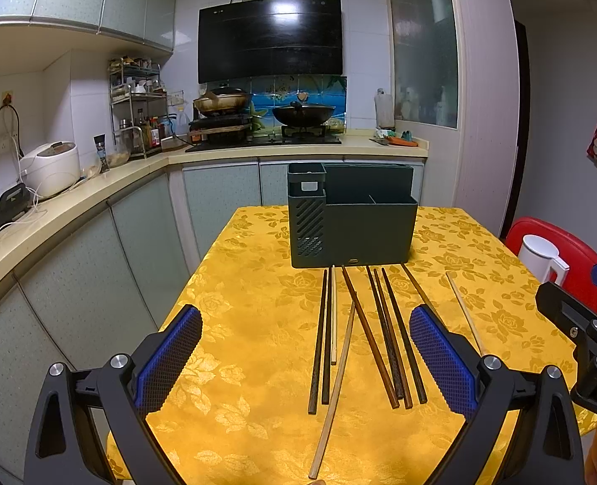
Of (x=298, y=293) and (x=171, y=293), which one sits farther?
(x=171, y=293)

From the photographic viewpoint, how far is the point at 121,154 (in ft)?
3.370

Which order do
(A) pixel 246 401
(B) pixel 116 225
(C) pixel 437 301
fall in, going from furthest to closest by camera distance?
1. (B) pixel 116 225
2. (C) pixel 437 301
3. (A) pixel 246 401

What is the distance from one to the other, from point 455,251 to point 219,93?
48.10 inches

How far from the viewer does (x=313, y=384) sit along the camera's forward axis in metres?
0.240

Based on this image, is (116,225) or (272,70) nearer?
(116,225)

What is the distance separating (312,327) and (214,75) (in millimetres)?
1487

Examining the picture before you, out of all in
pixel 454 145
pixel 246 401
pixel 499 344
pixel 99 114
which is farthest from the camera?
pixel 99 114

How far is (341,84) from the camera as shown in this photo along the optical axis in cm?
136.2

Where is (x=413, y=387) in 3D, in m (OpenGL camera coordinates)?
(0.121, -0.155, -0.225)

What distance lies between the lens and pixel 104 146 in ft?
2.938

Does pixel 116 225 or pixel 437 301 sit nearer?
pixel 437 301

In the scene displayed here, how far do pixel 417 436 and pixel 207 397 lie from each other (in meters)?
0.215

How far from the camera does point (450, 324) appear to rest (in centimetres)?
29.7

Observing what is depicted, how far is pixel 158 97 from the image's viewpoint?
48.93 inches

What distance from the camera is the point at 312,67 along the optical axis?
121.3 cm

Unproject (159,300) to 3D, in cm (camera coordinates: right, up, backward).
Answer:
(-60.9, -25.5, -99.8)

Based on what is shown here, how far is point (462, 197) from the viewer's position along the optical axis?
0.839 metres

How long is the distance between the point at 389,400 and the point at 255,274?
28.8cm

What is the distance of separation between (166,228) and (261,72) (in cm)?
98.6

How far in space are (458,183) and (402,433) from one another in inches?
35.49

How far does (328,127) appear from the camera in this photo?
148.2 centimetres

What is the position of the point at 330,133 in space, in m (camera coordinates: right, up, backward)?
(0.195, 0.676, -1.496)
